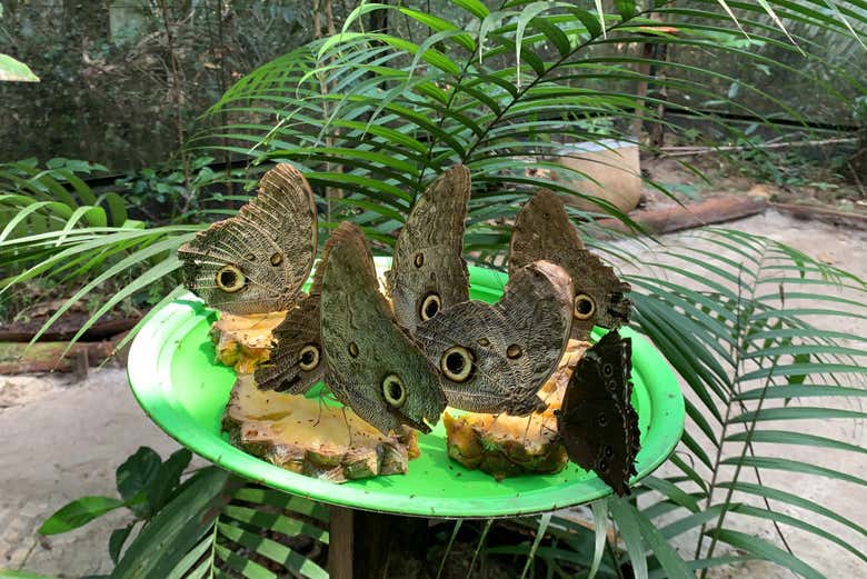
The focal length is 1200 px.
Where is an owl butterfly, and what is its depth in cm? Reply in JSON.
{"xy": [371, 345], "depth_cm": 54.2}
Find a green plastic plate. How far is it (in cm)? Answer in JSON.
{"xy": [430, 476], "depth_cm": 53.6}
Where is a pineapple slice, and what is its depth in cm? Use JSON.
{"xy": [311, 435], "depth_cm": 54.8}
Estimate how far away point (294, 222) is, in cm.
61.9
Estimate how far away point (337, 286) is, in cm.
53.6
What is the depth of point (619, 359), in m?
0.532
